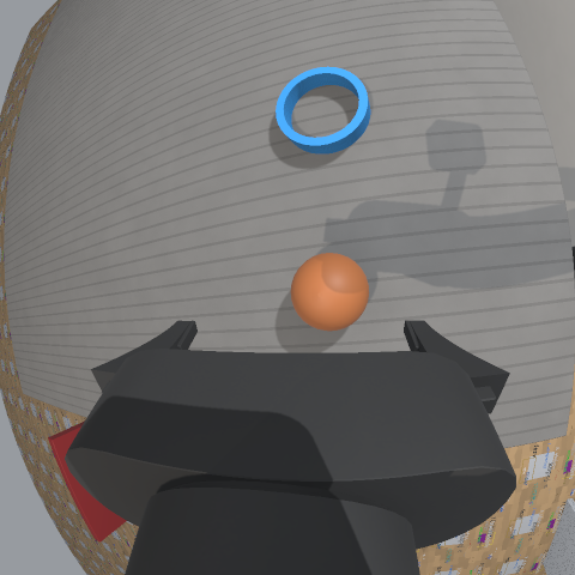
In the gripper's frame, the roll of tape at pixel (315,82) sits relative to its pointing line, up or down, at 134 mm up.
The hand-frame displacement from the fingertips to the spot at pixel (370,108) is 60 mm to the right, 104 mm up and 229 mm forward.
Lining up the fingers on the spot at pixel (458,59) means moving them 157 mm to the right and 173 mm up.
